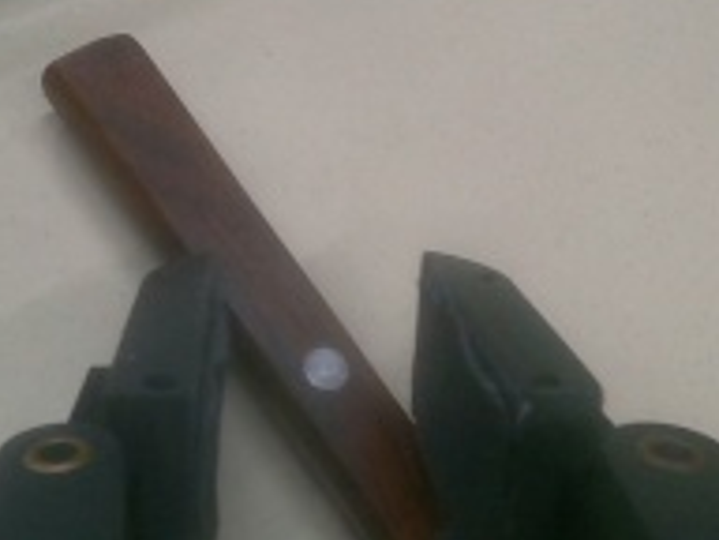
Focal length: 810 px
What's the depth of the small pale rivet at pixel (327, 369) in this frame? [m] Format: JSON
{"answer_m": 0.095}

In this picture, how far from the camera is the spot at (346, 65)? [m] Format: JSON
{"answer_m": 0.144}

What depth does the camera see the spot at (346, 76) at? [m] Format: JSON
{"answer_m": 0.143}

Give the depth of the spot at (73, 358) relative to the camera. [m] Format: JSON
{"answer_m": 0.104}

